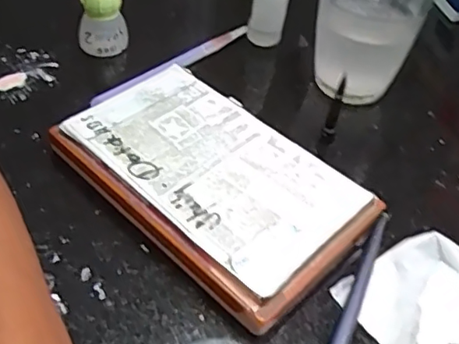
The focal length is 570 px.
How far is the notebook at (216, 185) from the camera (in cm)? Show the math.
Edges: (124, 90), (325, 276)
Real span ≈ 14.3 cm
Apparent span = √((325 − 124)² + (276 − 90)²) = 274 px
Distance = focal length × real span / apparent span = 570 × 14.3 / 274 = 29.7 cm
